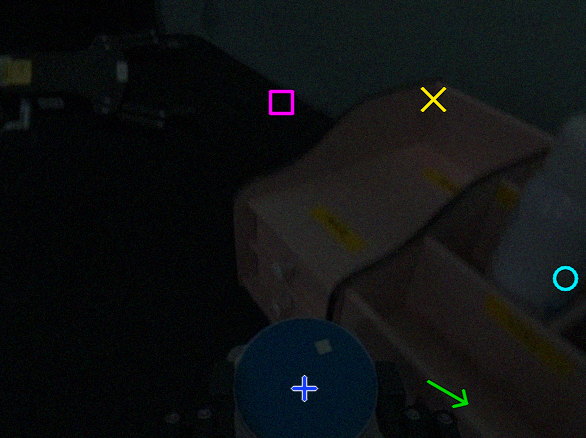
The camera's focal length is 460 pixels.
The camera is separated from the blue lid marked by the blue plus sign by 0.147 m.
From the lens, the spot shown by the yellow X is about 0.378 m away.
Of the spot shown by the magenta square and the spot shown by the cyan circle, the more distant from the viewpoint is the spot shown by the magenta square.
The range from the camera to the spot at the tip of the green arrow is 0.256 m.
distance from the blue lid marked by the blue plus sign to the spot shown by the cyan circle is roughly 0.153 m
